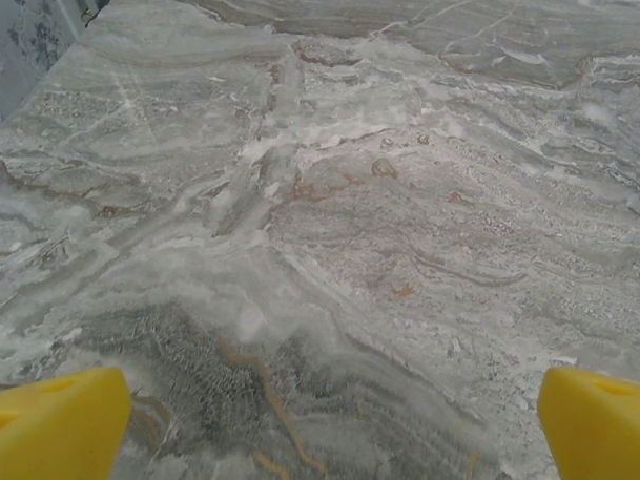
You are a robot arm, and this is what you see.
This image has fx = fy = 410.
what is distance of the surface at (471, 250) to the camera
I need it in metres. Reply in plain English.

From the viewpoint of this photo, the surface at (471, 250) is 0.189 metres away.

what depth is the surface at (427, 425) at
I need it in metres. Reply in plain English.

The surface at (427, 425) sits 0.145 metres from the camera.

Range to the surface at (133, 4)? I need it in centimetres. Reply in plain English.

Along the camera's viewing axis, the surface at (133, 4) is 35.2 centimetres out.

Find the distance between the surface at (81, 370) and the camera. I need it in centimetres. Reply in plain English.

The surface at (81, 370) lies at roughly 16.1 centimetres from the camera.

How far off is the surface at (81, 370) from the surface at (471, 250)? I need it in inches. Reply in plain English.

As the crow flies, the surface at (471, 250) to the surface at (81, 370) is 6.8 inches.

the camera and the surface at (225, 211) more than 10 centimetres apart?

Yep.

